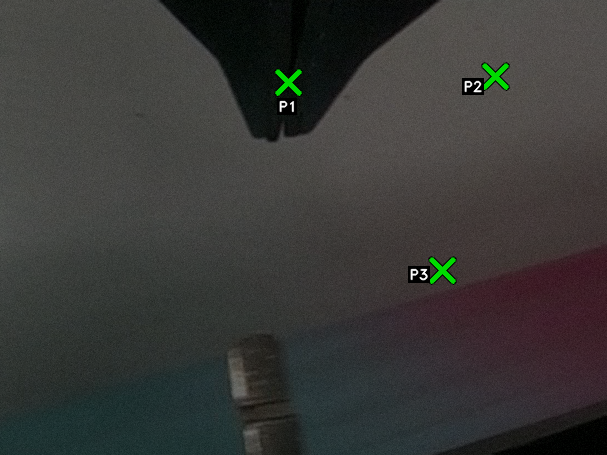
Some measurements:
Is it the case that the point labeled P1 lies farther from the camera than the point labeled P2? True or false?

False.

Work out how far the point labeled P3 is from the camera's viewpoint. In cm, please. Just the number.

27.7

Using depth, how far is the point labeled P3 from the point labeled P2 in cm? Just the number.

6.2

